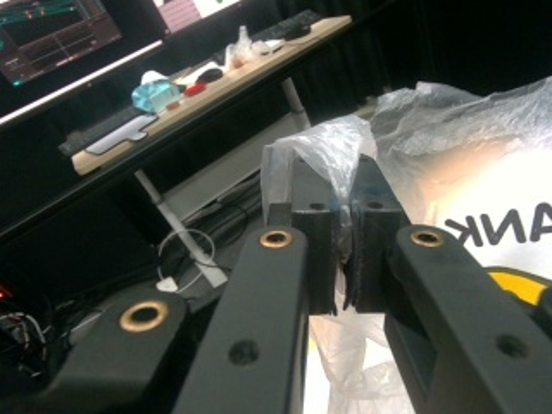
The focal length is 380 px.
Work out how far the spot at pixel column 80, row 280 is from the spot at pixel column 354, row 59. Answer in metres.
=> ~1.85 meters
How far into the scene is the spot at pixel column 56, row 176, counting from the camera? Answer in metres.
=> ~1.61 meters
How far off is the spot at pixel column 338, row 87 from whoever took this picture? Answer in metres.
=> ~2.22 meters
How far into the scene is the spot at pixel column 4, row 31, counting from the camera? Answer in metres.
=> ~1.18 meters
Tell me how much more distant the spot at pixel column 340, row 90 is than the spot at pixel column 80, row 280. Answer in metres.
=> ~0.52 meters
Between the spot at pixel column 16, row 62 and the spot at pixel column 354, row 59, what's closest to the camera?
=> The spot at pixel column 16, row 62
How far do you reckon the spot at pixel column 16, row 62 is from the spot at pixel column 4, row 31? Answer in metres.
=> ~0.08 meters
